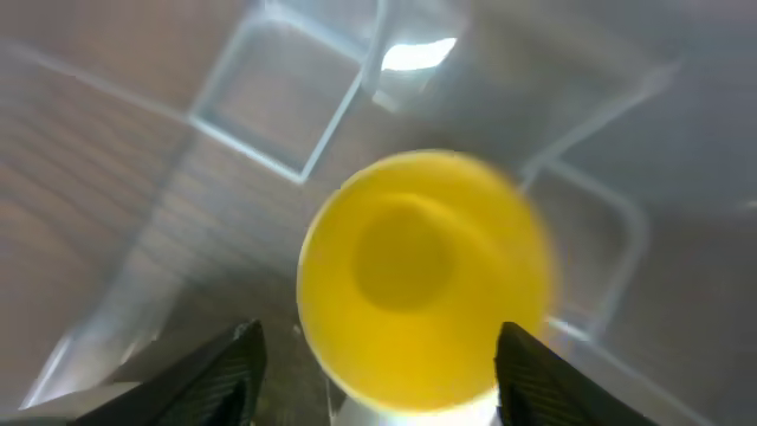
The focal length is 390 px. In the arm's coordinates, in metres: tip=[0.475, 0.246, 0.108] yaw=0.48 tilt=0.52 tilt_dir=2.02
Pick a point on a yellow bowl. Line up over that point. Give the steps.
Yellow bowl: pixel (395, 295)
Going straight down, the gripper lands at: (372, 299)
Gap right in the picture ≈ 0.011 m
Gap up in the picture ≈ 0.002 m
Picture right, in the arm's axes = (cos(yaw), sin(yaw)) = (cos(0.48), sin(0.48)) = (0.887, 0.462)
Picture up, in the arm's axes = (-sin(yaw), cos(yaw)) = (-0.462, 0.887)
Move = gap right × picture right + gap up × picture up = 0.011 × (0.887, 0.462) + 0.002 × (-0.462, 0.887) = (0.009, 0.007) m
Goal = tip + move = (0.475, 0.246) + (0.009, 0.007) = (0.484, 0.253) m
Distance to move = √(0.009² + 0.007²) = 0.011 m
Lined up before moving (within 0.02 m)? 0.011 < 0.02, so yes
